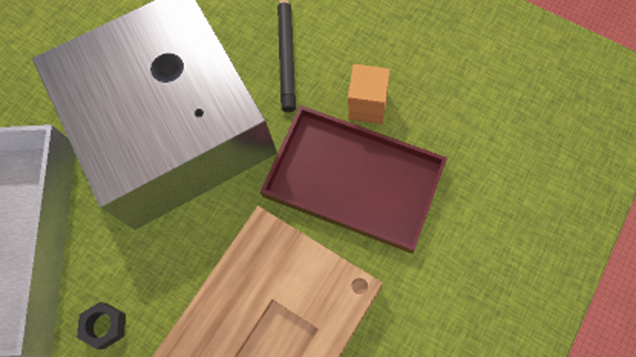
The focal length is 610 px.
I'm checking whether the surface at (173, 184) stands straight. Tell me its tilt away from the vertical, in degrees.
approx. 0°

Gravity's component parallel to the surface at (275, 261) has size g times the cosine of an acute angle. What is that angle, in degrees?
approx. 90°

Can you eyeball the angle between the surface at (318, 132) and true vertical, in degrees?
approx. 90°

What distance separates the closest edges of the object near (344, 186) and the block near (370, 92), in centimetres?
approx. 0.9 centimeters

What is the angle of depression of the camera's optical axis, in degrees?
approx. 72°

